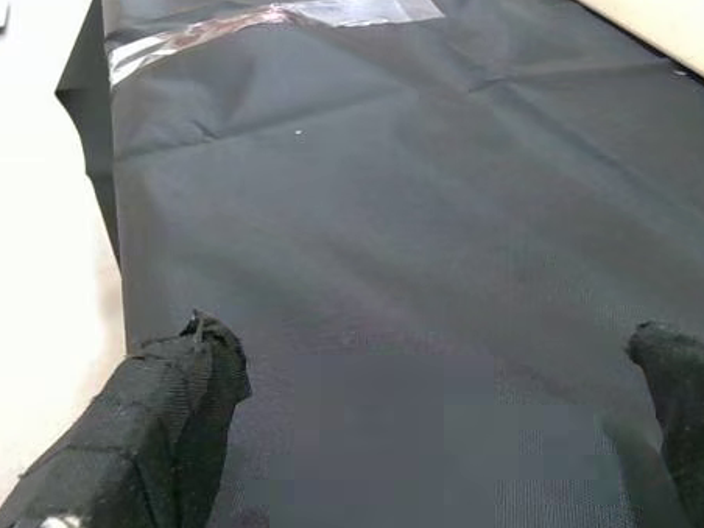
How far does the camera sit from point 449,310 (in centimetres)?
14.6

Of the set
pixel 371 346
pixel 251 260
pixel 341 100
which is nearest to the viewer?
pixel 371 346

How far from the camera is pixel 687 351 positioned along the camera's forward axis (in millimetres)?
86

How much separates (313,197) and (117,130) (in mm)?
99

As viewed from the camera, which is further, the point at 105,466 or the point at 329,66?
the point at 329,66

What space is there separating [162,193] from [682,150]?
16.5 cm

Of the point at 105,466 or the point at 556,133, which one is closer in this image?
the point at 105,466

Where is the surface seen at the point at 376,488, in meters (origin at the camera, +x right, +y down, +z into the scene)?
(0.004, 0.039, 0.110)

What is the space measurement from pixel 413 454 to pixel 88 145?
21.96 inches

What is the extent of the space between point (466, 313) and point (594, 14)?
0.824ft

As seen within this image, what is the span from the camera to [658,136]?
0.208 meters

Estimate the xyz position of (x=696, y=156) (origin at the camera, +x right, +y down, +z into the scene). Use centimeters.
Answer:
(11.0, -3.4, 19.5)

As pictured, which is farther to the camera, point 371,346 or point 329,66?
point 329,66

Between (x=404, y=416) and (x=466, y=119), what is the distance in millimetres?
135

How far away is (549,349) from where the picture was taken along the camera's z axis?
0.437ft

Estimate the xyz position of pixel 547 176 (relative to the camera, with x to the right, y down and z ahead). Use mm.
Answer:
(59, -26, 189)

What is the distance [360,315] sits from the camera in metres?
0.147

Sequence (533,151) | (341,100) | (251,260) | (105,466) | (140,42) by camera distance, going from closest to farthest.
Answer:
(105,466)
(251,260)
(533,151)
(341,100)
(140,42)

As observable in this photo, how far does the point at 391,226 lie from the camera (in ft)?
0.577

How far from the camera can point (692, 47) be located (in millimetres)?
247

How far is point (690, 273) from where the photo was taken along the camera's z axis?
0.481 feet

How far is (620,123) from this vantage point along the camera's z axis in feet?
0.713

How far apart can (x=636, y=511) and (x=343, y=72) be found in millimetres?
212
